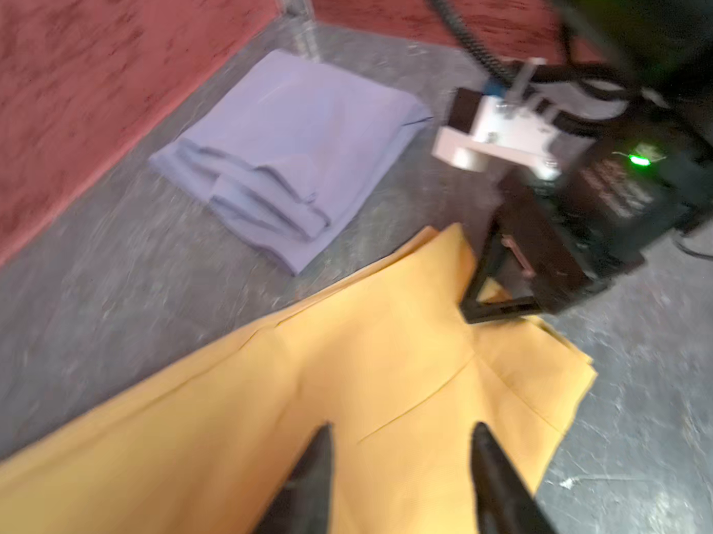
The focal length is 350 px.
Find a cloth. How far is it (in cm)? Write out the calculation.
Location: (294, 146)
Endpoints: (223, 222), (346, 71)
Apparent size = √((346 − 223)² + (222 − 71)²) = 195 px
Real size ≈ 19.5 cm
Depth = focal length × real size / apparent size = 350 × 19.5 / 195 = 35.0 cm
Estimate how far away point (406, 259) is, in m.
0.277
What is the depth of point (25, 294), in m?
0.321
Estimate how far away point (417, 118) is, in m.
0.352
